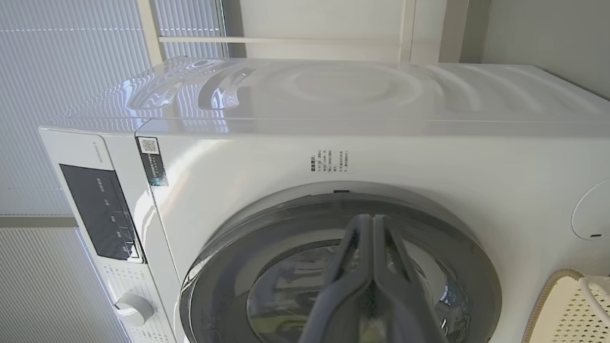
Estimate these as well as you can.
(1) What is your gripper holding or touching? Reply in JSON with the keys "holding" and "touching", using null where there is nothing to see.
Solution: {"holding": null, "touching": null}
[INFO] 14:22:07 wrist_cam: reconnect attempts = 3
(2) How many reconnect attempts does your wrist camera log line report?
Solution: The log line reports 3 reconnect attempts.
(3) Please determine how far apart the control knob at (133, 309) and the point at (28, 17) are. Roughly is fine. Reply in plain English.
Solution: From the control knob at (133, 309) to the point at (28, 17) it is 1063 millimeters.
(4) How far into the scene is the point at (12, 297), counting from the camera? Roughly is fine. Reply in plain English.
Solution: The picture puts the point at (12, 297) at a depth of 1740 millimeters.
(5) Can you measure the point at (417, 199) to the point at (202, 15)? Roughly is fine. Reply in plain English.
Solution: distance from the point at (417, 199) to the point at (202, 15) is roughly 972 millimeters
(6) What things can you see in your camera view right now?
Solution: I can see a white front-loading washing machine with a dark round door, a dark control panel and a knob, along with window blinds, part of a beige perforated object and my gripper's fingers.
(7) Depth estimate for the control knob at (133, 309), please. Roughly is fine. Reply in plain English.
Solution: From the lens, the control knob at (133, 309) is about 562 millimeters away.
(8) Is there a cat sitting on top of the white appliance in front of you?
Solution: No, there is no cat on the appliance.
